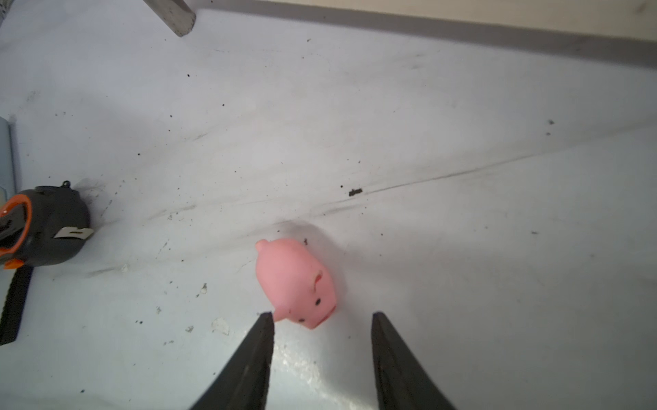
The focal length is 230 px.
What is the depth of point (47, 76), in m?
0.265
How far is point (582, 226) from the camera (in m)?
0.103
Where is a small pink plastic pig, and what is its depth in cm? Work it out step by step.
Location: (295, 279)
Edge pixels: (265, 293), (326, 268)
Size in pixels = sqrt((326 - 265)^2 + (293 - 268)^2) = 66 px
Real size ≈ 3.2 cm
Depth = focal length * real size / size in pixels = 230 * 3.2 / 66 = 11.2 cm
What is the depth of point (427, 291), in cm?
11.5
